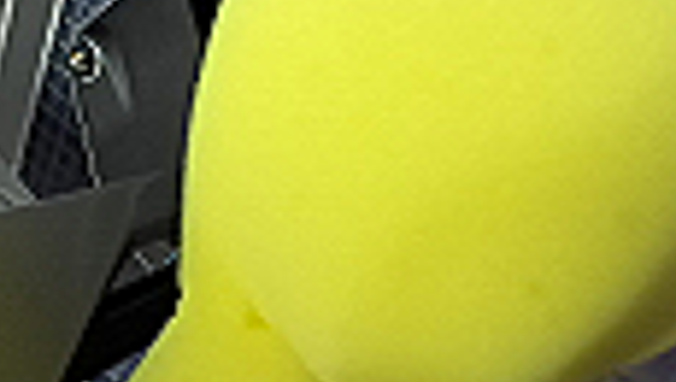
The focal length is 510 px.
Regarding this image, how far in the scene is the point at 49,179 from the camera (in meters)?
1.149

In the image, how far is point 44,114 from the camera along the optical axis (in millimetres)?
1115

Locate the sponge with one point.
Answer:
(455, 138)

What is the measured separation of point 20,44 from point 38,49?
4.8 cm

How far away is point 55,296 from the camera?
6.71 inches

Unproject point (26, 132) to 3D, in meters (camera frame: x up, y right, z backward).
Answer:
(0.140, -0.746, -1.154)

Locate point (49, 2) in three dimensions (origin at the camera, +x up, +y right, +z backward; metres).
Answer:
(0.396, -0.606, -1.008)

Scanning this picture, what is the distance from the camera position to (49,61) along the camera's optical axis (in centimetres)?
107.2

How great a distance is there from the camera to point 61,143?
1.109 meters

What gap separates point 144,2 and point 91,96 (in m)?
0.151

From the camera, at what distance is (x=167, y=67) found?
58.9cm

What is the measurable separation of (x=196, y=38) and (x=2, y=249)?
446 mm

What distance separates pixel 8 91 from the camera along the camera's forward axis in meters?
1.049

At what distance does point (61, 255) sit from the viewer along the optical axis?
0.577 feet
